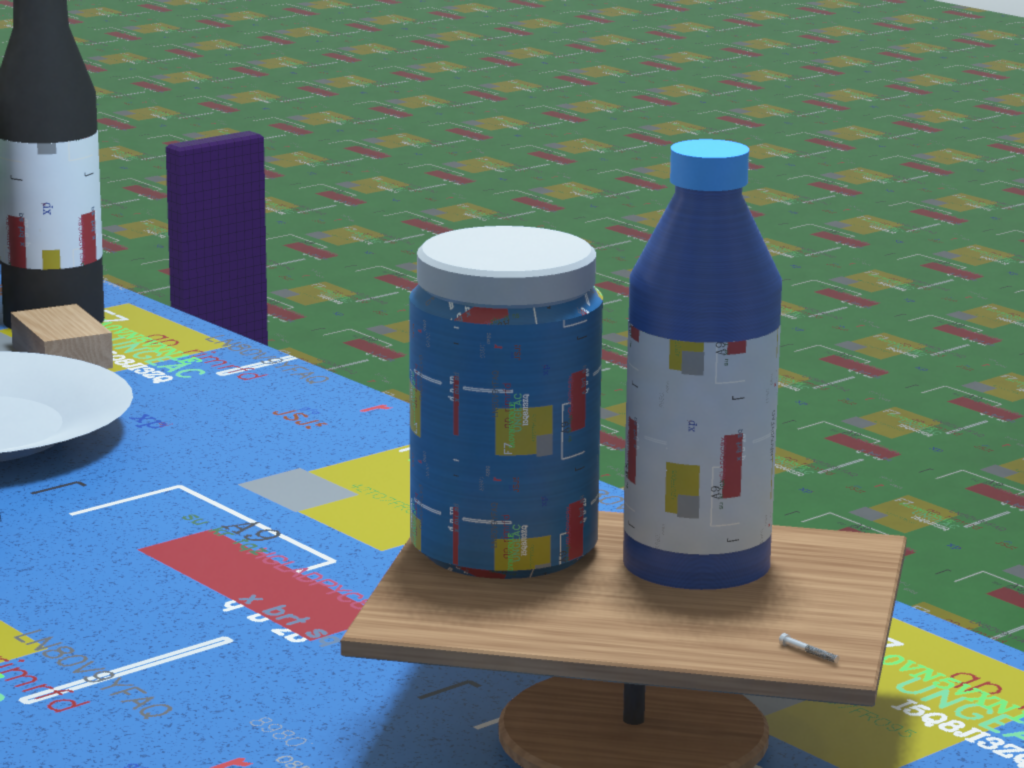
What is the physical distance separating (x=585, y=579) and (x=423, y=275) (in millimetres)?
137

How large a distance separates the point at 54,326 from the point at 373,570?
0.37m

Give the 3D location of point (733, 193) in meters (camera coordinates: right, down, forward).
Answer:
(0.085, -0.073, 1.060)

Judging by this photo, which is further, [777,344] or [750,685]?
[777,344]

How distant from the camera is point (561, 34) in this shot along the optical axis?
6.26 metres

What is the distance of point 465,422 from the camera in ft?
3.52

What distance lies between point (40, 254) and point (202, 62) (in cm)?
437.4

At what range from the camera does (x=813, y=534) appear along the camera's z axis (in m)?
1.15

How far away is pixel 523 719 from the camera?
3.649ft

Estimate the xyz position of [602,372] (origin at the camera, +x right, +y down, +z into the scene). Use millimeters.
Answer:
(128, -16, 3909)

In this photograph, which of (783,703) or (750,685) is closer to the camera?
(750,685)

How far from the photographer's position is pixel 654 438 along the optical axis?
1.08m

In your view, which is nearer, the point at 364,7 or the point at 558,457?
the point at 558,457

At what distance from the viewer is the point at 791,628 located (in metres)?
1.05

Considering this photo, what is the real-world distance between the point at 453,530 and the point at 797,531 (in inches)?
6.05

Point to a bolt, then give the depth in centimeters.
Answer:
(807, 648), 102.8 centimeters

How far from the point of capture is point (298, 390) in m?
1.53

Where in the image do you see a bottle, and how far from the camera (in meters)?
[702,382], 1.062 meters

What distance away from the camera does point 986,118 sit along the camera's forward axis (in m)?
5.48
